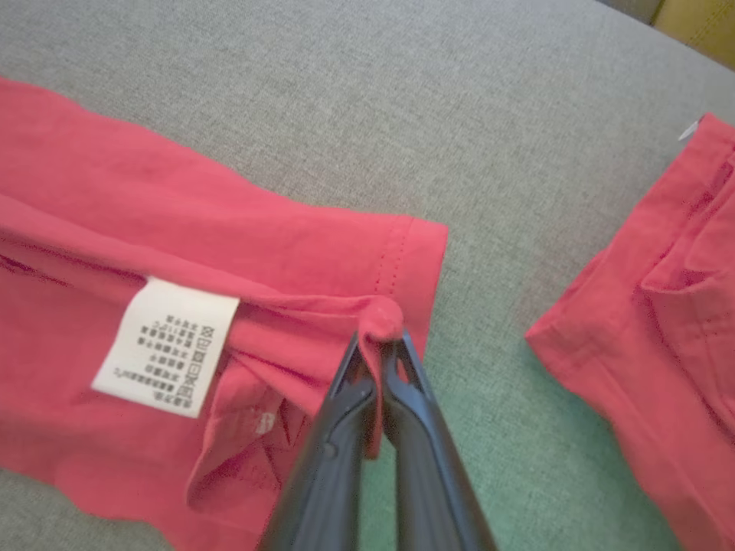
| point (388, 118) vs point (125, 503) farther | Point (388, 118). |
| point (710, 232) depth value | 120 mm. |
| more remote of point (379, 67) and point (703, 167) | Point (379, 67). |
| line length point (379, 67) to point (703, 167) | 142 mm. |
